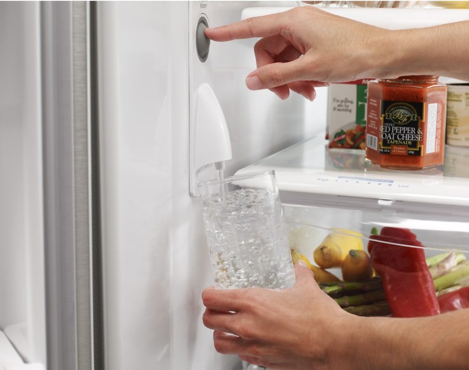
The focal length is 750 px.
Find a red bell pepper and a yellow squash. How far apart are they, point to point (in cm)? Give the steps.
Red bell pepper: at (403, 273), depth ≈ 85.1 cm
Yellow squash: at (315, 269), depth ≈ 88.5 cm
Offset in the image plane ≈ 9.6 cm
Depth offset = 88.5 − 85.1 = 3.4 cm
Total distance = √(offset in the image plane² + depth offset²) = √(9.6² + 3.4²) = 10.2 cm
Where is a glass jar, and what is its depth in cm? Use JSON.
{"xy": [406, 122], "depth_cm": 83.5}
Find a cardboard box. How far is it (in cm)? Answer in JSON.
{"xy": [347, 114], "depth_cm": 99.3}
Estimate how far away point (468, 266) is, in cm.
86.4
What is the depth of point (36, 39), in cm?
62.9
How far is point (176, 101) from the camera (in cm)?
71.3
